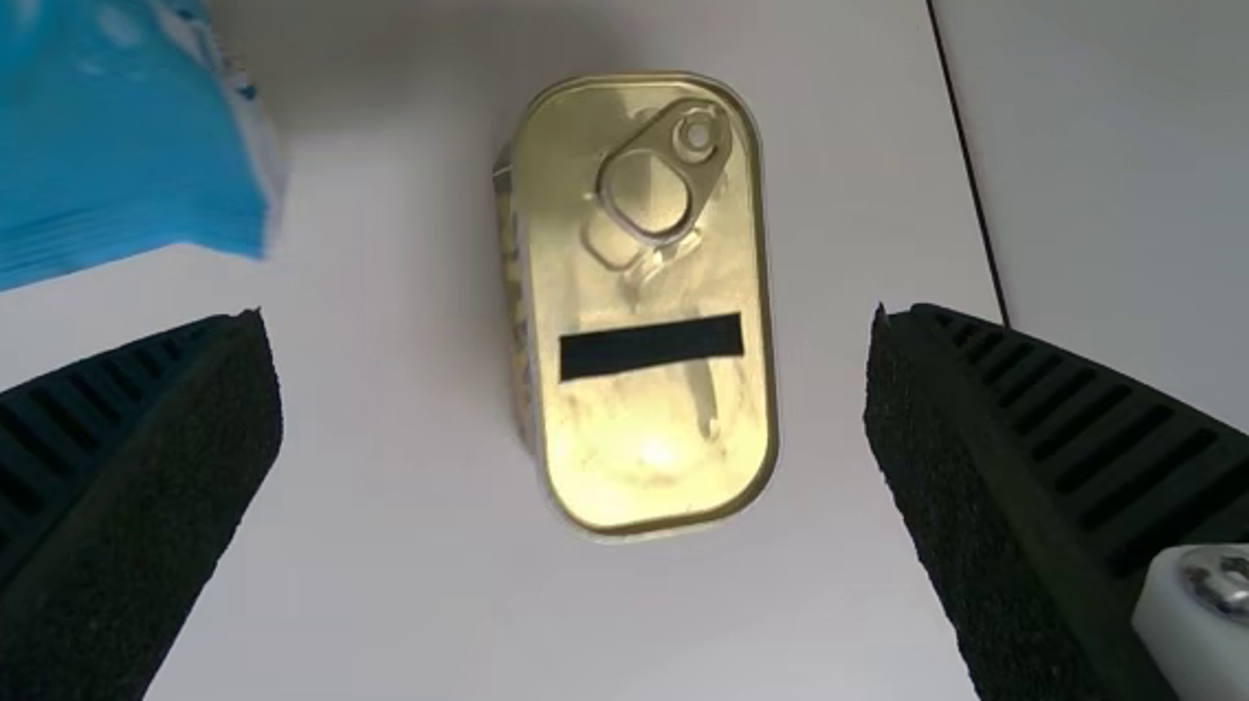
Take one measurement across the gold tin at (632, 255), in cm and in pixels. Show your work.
Physical span: about 8.7 cm
Opposite edges: (619, 75), (652, 533)
Apparent span = sqrt((652 - 619)^2 + (533 - 75)^2) = 459 px
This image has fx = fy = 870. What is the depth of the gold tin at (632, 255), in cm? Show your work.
Distance = focal length * physical span / apparent span = 870 * 8.7 / 459 = 16.5 cm
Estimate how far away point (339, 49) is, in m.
0.21
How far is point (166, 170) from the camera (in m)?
0.15
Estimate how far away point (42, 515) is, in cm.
7.3
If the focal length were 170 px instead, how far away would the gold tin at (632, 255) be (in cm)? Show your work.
Distance = focal length * physical span / apparent span = 170 * 8.7 / 459 = 3.2 cm
